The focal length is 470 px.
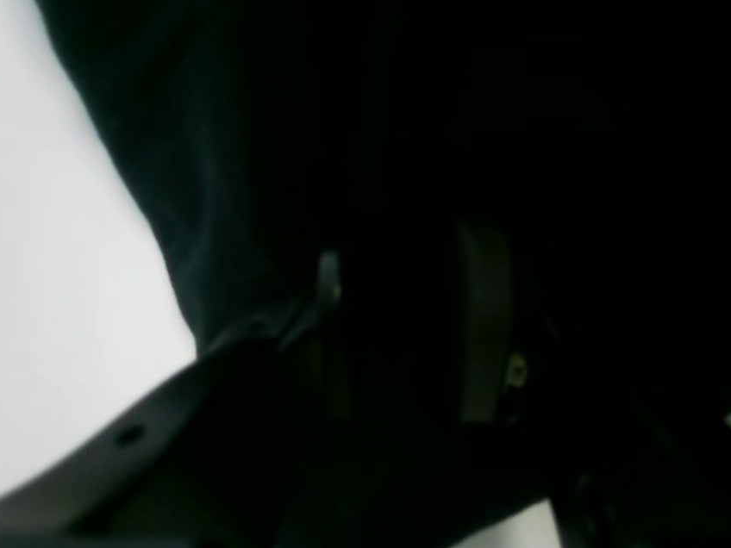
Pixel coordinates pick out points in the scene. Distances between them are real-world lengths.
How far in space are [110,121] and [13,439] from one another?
0.10 m

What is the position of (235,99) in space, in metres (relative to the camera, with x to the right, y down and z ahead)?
(-0.032, -0.043, 0.123)

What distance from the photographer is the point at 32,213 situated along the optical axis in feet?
0.49

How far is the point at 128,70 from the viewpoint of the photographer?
0.438 feet

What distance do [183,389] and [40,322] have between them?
107 mm

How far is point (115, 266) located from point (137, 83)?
52mm

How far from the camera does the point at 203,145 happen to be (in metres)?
0.13

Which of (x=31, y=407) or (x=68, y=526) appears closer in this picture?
(x=68, y=526)

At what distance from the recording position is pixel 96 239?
0.15 m

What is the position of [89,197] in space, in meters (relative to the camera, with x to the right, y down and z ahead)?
(-0.079, -0.022, 0.146)

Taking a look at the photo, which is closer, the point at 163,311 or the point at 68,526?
the point at 68,526

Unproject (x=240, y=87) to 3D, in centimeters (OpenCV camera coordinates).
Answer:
(-3.0, -4.6, 12.2)

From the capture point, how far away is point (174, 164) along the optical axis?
5.35 inches

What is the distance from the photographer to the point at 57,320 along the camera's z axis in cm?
15.2

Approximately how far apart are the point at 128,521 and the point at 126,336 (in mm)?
106

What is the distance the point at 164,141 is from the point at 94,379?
0.07m

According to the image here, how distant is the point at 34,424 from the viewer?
15.6 cm

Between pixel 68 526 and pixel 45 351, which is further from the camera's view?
pixel 45 351

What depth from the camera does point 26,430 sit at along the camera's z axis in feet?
0.51

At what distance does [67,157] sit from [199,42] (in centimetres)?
5.4

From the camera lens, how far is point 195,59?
12.7 cm
